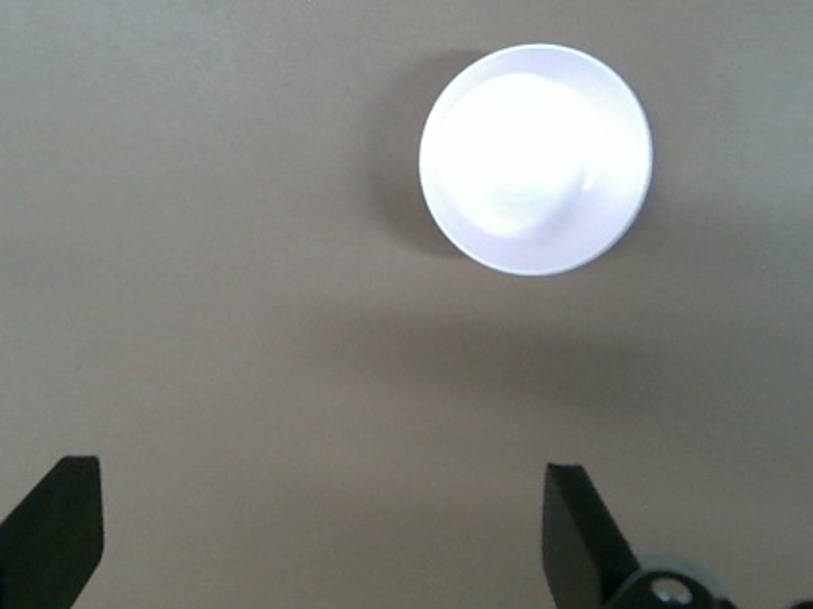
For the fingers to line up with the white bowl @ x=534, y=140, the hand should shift 10.2 cm right.
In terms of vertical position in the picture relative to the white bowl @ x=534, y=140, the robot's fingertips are further down.
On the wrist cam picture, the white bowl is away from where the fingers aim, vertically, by 8.5 cm up.
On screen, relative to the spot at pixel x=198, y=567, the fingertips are higher.
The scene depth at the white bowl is 42.5 cm.
